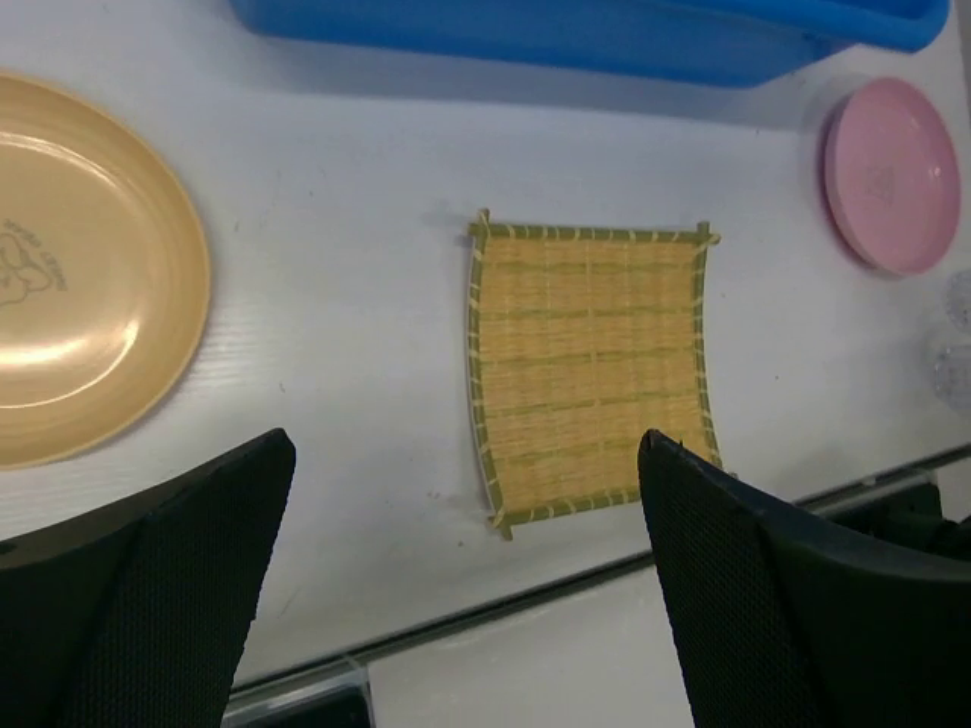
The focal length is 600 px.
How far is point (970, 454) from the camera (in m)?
0.660
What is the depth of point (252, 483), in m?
0.122
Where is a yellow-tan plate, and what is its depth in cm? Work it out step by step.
Position in the image: (102, 241)
Edges: (104, 114), (104, 439)
Span in pixels = 439 - 114 = 325 px
True span ≈ 17.3 cm
Distance from the camera = focal length × true span / span in pixels = 600 × 17.3 / 325 = 31.9 cm
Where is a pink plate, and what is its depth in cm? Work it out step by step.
Position in the image: (891, 163)
Edges: (871, 82), (912, 274)
Span in pixels = √((912 - 871)² + (274 - 82)²) = 196 px
True span ≈ 19.7 cm
Distance from the camera = focal length × true span / span in pixels = 600 × 19.7 / 196 = 60.3 cm
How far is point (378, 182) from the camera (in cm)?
39.2
